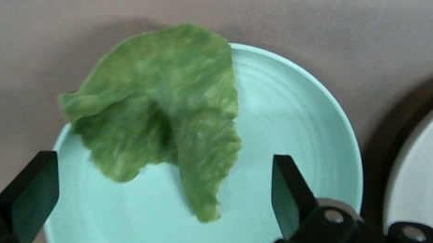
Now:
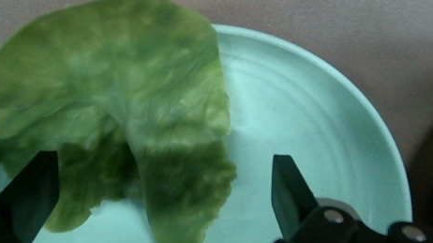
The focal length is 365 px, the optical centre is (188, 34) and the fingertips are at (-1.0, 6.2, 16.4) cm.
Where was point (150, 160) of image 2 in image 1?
[183, 134]
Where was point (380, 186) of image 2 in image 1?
[344, 159]
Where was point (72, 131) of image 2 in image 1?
[130, 113]
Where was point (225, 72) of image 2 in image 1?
[235, 75]
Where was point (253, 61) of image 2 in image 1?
[255, 67]
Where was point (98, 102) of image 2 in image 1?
[149, 93]
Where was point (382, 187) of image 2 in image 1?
[345, 160]
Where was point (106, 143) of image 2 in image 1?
[152, 121]
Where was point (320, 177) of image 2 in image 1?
[300, 152]
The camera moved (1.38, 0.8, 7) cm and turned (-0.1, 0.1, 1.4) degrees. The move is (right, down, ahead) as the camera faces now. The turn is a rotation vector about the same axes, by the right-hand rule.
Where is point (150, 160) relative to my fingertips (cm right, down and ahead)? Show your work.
Match in image 1: (183, 134)
Lens distortion: small
Without the rotation = (183, 134) rotated by (0.1, -0.1, -1.4) degrees = (185, 133)
Shift in x = 185 - 150 = 35 px
Pixels from centre = 185 - 188 = -3 px
Depth = (focal length * move right - pixels from centre * move ahead) / shift = (365 * 1.38 - (-3) * 7) / 35 = (503.7 - (-21)) / 35 = 524.7 / 35 = 15.0 cm
Right of the camera = (x - centre x) * depth / focal length = (150 - 188) * 15.0 / 365 = -1.6 cm
Down from the camera = (y - centre y) * depth / focal length = (160 - 34) * 15.0 / 365 = 5.2 cm
Offset = (right, down, depth) - fingertips = (-1.6, 5.2, 15.0) - (-1.0, 6.2, 16.4) = (-0.6, -1.0, -1.4) cm
Would the fingertips close on that exact spot? maybe
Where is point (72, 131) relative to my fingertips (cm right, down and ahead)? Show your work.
Match in image 1: (130, 113)
Lens distortion: small
Without the rotation = (130, 113) rotated by (0.1, -0.1, -1.4) degrees = (131, 114)
Shift in x = 131 - 72 = 59 px
Pixels from centre = 131 - 188 = -57 px
Depth = (focal length * move right - pixels from centre * move ahead) / shift = (365 * 1.38 - (-57) * 7) / 59 = (503.7 - (-399)) / 59 = 902.7 / 59 = 15.3 cm
Right of the camera = (x - centre x) * depth / focal length = (72 - 188) * 15.3 / 365 = -4.9 cm
Down from the camera = (y - centre y) * depth / focal length = (131 - 34) * 15.3 / 365 = 4.1 cm
Offset = (right, down, depth) - fingertips = (-4.9, 4.1, 15.3) - (-1.0, 6.2, 16.4) = (-3.9, -2.1, -1.1) cm
Would the fingertips close on that exact spot? no
